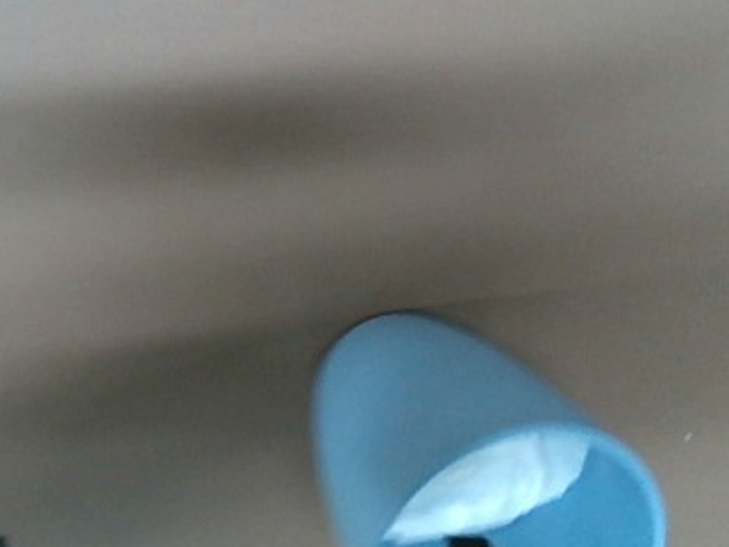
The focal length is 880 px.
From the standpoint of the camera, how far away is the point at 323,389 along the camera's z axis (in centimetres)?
29.6

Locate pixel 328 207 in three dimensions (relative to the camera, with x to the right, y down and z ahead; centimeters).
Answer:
(-1.2, -2.2, 28.9)

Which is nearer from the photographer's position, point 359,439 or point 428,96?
point 359,439

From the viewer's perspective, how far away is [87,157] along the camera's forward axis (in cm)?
26.2

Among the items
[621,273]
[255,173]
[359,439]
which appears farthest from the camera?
[621,273]

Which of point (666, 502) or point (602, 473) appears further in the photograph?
point (666, 502)

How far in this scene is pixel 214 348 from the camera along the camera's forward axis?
0.965 feet

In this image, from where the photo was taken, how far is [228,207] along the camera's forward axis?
280 mm

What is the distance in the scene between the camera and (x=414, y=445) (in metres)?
0.227

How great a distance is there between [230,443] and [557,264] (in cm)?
13.1

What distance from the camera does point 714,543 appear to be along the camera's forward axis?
382 millimetres

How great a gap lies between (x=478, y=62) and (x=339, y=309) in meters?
0.094

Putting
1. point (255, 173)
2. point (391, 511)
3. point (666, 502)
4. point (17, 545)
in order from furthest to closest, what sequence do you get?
point (666, 502)
point (17, 545)
point (255, 173)
point (391, 511)

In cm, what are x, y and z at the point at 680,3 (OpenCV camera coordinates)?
(10.4, -9.0, 29.8)

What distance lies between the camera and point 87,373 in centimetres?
28.5

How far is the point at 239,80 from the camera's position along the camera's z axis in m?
0.267

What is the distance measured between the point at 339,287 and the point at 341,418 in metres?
0.051

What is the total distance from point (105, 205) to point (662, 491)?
246 mm

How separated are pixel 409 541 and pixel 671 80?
176 millimetres

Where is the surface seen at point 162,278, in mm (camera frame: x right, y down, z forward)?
(-66, 1, 281)

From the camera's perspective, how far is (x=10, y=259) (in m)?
0.266

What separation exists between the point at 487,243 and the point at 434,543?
0.101 m
